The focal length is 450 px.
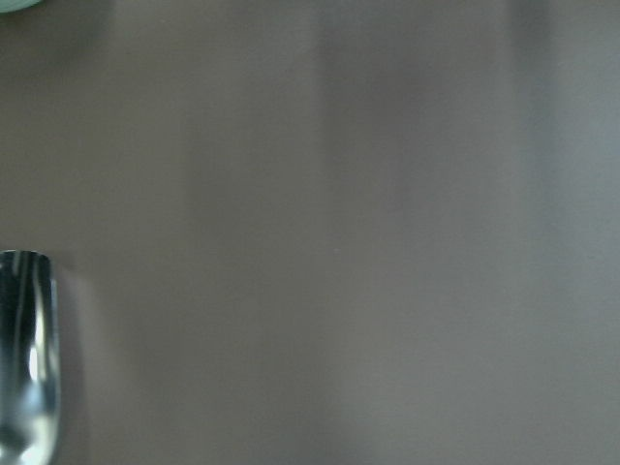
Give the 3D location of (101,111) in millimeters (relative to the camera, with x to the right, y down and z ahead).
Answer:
(-133, -75, 283)

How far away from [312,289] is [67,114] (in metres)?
0.190

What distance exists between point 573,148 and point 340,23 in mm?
160

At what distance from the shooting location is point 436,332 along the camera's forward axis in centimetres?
27.4

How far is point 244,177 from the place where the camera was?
279mm

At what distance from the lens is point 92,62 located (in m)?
0.283

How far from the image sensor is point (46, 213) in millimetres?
285

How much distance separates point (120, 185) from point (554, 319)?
280 mm

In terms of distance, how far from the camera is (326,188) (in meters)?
0.276

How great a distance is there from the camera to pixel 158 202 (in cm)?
28.2

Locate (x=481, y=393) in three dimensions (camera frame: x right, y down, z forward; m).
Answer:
(0.104, 0.099, 0.273)

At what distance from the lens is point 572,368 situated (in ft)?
0.885

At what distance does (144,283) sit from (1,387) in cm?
10.9

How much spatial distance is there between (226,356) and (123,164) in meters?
0.137

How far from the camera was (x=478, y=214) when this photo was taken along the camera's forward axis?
27.2 centimetres

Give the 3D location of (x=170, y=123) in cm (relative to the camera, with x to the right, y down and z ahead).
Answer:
(-8.8, -6.7, 28.1)

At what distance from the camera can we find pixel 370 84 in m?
0.275

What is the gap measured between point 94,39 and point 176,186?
107 mm
